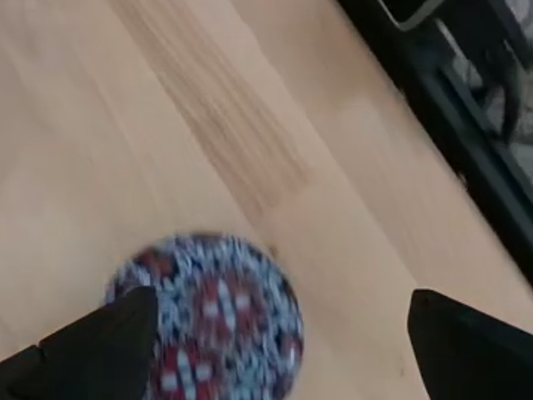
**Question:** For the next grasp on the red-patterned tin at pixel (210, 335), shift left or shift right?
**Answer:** left

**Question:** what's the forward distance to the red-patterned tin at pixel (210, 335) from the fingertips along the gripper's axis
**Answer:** 2.1 cm

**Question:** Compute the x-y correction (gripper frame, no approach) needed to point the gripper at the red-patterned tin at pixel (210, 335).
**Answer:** 1.8 cm to the left, 2.0 cm down

